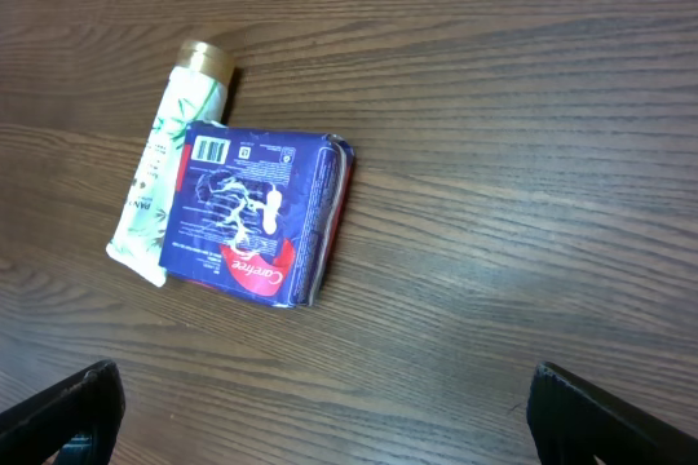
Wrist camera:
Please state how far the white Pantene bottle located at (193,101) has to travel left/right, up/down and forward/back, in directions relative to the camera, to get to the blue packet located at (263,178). 6.5 cm right, 7.1 cm down and 5.3 cm back
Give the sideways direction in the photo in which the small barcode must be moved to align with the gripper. right
